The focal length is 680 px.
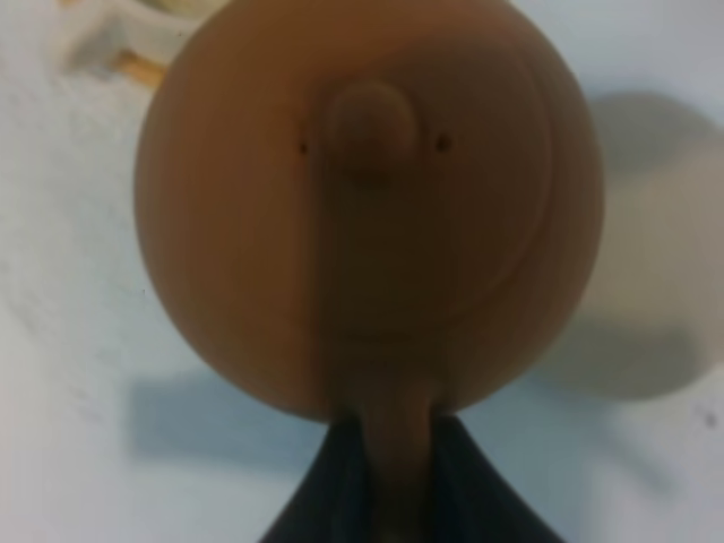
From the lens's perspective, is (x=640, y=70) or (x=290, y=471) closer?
(x=290, y=471)

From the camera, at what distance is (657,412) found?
256mm

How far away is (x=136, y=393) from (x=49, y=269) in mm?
43

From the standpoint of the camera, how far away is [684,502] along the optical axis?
0.848 ft

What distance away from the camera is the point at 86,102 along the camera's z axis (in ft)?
0.655

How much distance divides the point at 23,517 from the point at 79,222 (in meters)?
0.084

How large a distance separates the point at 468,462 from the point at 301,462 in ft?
0.438

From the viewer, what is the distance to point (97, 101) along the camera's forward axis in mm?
200

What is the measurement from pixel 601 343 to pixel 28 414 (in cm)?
18.6

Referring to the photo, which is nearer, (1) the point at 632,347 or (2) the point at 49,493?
(2) the point at 49,493

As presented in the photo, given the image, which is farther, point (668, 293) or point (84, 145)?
point (668, 293)

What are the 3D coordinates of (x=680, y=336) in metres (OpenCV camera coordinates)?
(0.119, 0.023, 0.257)

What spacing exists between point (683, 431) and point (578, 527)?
56 millimetres

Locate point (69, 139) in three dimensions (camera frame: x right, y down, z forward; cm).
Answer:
(-8.4, -3.9, 19.8)

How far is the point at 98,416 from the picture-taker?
19.8cm

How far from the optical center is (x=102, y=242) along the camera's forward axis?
19.9 centimetres

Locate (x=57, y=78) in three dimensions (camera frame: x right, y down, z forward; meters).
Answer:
(-0.087, -0.056, 0.197)

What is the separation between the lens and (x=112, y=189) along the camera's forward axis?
201 mm

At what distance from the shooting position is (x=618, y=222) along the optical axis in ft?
0.815

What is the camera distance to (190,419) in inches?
8.08
